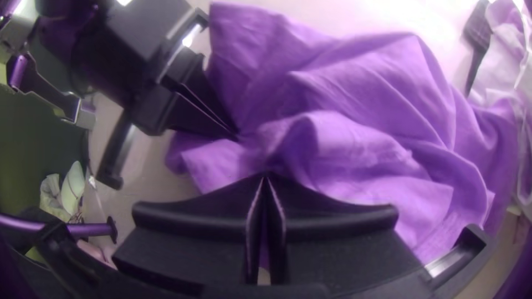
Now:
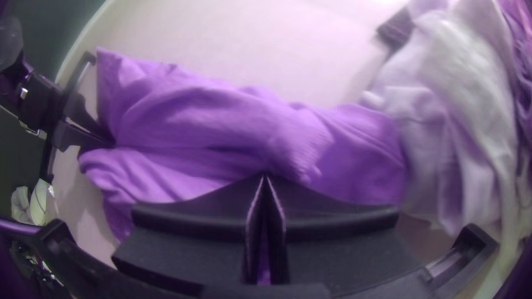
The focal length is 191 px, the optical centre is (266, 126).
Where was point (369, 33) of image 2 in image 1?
[457, 32]
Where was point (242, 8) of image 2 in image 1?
out of view
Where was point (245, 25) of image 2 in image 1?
[350, 8]
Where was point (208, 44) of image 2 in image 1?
[313, 23]
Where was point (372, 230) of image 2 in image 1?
on the gripper
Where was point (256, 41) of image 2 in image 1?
[368, 26]
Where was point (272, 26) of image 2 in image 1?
[379, 13]
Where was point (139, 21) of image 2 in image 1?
out of view
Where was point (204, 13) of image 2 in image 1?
out of view
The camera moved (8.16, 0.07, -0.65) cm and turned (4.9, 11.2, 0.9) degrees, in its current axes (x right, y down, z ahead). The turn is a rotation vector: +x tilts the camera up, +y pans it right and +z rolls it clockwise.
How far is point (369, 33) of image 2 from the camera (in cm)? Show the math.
Same point in image 1: (457, 32)
Lens distortion: too large to triangulate
Depth ≈ 16.6 cm
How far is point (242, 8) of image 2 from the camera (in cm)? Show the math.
Same point in image 1: out of view, so can't triangulate
Depth ≈ 21.4 cm
